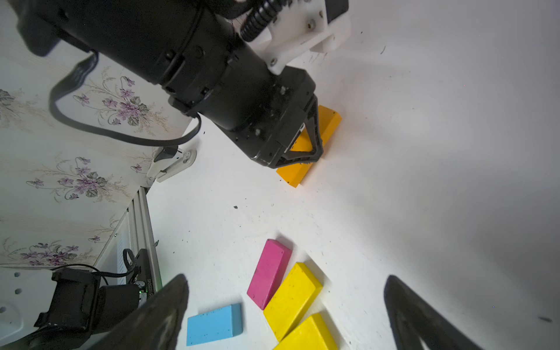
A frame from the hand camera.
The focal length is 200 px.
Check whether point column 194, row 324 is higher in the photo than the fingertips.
No
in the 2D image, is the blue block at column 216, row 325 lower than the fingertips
Yes
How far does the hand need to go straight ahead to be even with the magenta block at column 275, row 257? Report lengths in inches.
About 3.5in
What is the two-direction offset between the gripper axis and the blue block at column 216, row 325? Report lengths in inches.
Left by 3.0in, then down by 6.3in
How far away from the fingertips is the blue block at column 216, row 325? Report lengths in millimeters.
About 190mm
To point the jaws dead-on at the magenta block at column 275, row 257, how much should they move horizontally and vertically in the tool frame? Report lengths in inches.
Left by 0.3in, then down by 3.1in
